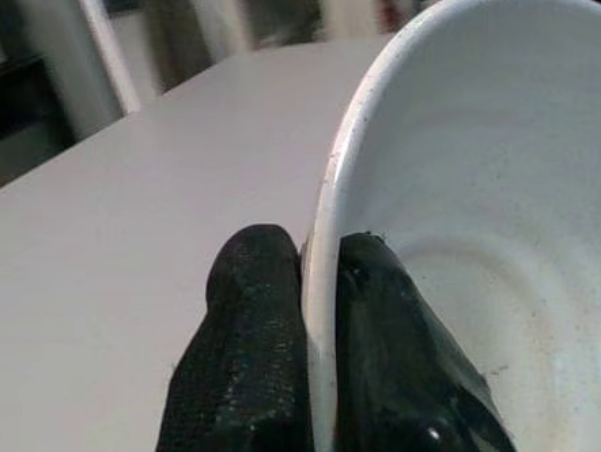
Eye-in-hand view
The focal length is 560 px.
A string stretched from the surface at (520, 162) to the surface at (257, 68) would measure 685 mm.
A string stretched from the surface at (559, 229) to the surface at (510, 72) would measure 46 mm.
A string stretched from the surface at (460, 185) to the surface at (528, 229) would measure 23 mm.
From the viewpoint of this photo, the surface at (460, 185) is 133 mm away.
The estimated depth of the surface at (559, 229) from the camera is 143 mm.
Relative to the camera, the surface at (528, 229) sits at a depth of 142 mm.
